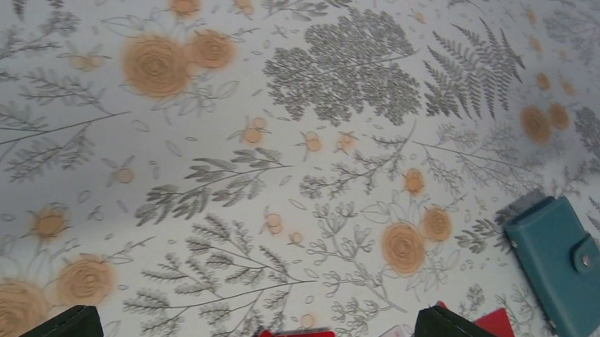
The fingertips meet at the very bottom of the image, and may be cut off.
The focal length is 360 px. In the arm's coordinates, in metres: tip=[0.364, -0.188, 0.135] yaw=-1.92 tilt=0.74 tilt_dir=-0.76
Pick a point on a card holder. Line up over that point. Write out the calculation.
Card holder: pixel (555, 248)
Going straight down, the gripper lands at: (188, 301)
Offset right in the image: about 0.301 m
Offset up in the image: about 0.035 m
Image right, in the arm's axes = (cos(yaw), sin(yaw)) = (cos(-1.92), sin(-1.92)) = (-0.342, -0.940)
Image up, in the arm's axes = (-sin(yaw), cos(yaw)) = (0.940, -0.342)
Move = offset right * image right + offset up * image up = 0.301 * (-0.342, -0.940) + 0.035 * (0.940, -0.342) = (-0.070, -0.295) m
New position = tip + move = (0.364, -0.188) + (-0.070, -0.295) = (0.294, -0.483) m
Length of the move = sqrt((-0.070)^2 + (-0.295)^2) = 0.303 m
Lined up already (within 0.02 m)? 0.303 >= 0.02, so no
